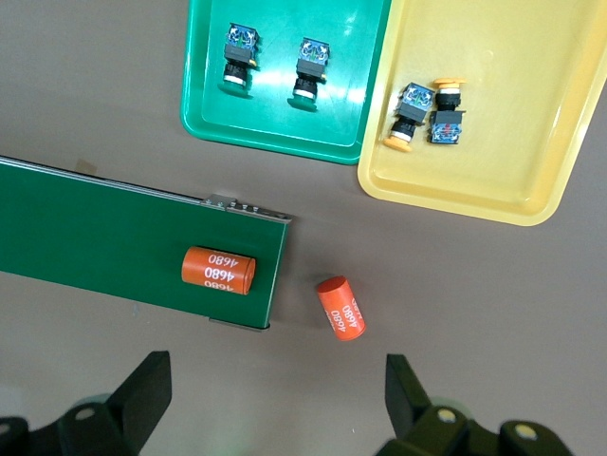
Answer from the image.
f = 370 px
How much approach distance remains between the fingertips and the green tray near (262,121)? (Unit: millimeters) 350mm
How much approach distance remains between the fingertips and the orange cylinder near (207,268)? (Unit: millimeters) 287mm
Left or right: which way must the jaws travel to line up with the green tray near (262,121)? left
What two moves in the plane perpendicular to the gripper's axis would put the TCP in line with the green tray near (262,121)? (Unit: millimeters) 45mm left / 166mm up
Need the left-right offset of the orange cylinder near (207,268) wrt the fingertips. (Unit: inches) 4.2in left
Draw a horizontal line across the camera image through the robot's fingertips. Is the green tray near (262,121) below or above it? above
